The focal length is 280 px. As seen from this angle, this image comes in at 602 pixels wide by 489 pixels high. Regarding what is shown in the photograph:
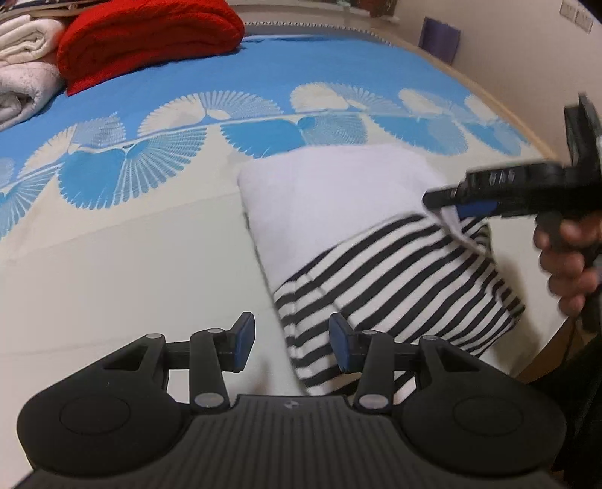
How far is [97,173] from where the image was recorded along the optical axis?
349 millimetres

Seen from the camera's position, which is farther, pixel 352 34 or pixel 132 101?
pixel 352 34

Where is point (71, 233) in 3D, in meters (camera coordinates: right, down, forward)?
(-0.297, -0.025, 0.284)

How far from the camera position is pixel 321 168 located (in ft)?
0.840

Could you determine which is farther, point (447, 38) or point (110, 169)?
point (447, 38)

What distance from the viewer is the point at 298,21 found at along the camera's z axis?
1.016 metres

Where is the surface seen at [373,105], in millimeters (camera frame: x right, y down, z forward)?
(179, -334, 556)

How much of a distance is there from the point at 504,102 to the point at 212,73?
51.86 inches

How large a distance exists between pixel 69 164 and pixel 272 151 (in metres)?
0.368

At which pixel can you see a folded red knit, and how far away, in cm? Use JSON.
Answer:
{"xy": [147, 34], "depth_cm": 50.9}

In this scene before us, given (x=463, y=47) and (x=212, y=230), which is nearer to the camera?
(x=212, y=230)

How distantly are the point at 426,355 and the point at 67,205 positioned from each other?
1.488 feet

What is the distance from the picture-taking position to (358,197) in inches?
9.54

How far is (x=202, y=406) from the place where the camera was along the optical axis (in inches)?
2.25

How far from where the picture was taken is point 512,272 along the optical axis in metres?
0.328

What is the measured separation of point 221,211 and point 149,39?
0.666m

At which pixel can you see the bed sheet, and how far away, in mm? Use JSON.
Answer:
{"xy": [112, 263], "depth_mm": 271}

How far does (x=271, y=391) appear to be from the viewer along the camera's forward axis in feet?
0.722

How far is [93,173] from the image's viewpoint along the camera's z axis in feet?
1.143
